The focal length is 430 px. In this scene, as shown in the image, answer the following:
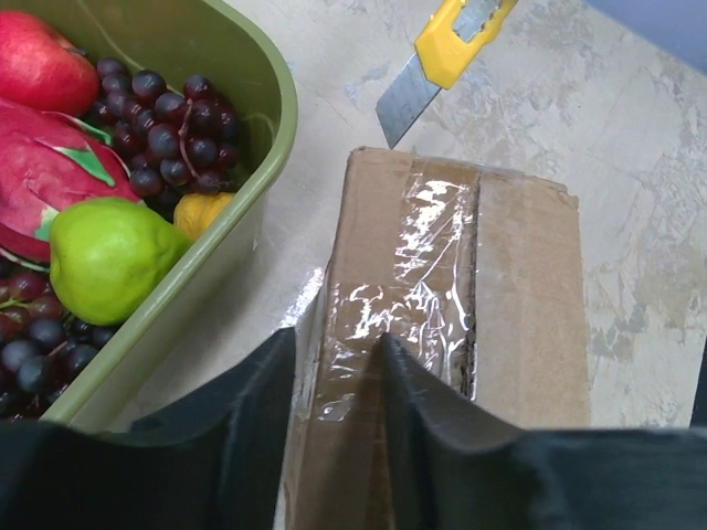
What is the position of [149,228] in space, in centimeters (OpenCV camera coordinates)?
(-11.5, -2.2, 23.3)

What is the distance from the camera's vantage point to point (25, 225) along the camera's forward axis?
24.8cm

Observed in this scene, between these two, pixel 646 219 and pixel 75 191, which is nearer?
pixel 75 191

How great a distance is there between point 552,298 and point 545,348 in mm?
20

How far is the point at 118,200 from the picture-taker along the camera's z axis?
9.36 inches

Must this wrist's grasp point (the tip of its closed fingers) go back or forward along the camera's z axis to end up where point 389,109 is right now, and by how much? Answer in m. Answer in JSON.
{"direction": "forward", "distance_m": 0.025}

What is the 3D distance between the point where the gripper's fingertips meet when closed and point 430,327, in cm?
3.3

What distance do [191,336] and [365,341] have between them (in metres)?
0.241

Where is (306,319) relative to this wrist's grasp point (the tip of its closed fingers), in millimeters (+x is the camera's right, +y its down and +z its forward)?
(-38, 19, 219)

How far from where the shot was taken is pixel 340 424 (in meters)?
0.138

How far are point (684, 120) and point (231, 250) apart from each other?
23.32 inches

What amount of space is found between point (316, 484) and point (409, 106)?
5.54 inches

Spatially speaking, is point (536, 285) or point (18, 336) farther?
point (18, 336)

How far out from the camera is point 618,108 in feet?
1.722

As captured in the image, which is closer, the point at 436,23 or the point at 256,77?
the point at 436,23

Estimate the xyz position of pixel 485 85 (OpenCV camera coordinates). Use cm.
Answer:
(14.3, -21.0, 49.0)

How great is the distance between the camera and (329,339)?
14.6 centimetres

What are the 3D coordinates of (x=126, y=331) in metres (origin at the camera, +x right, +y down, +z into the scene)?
(-0.100, 0.027, 0.182)

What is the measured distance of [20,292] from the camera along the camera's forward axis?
28.4cm

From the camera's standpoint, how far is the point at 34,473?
3.3cm

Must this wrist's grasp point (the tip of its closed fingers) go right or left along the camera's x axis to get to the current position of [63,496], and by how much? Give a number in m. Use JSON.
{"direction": "left", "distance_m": 0.018}

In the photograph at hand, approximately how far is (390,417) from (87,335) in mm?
232

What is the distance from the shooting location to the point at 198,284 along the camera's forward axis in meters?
0.245

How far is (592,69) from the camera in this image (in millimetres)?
537

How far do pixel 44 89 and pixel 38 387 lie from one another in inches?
8.00

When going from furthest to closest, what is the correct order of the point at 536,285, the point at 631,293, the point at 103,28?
the point at 631,293 → the point at 103,28 → the point at 536,285

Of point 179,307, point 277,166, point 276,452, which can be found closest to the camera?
point 276,452
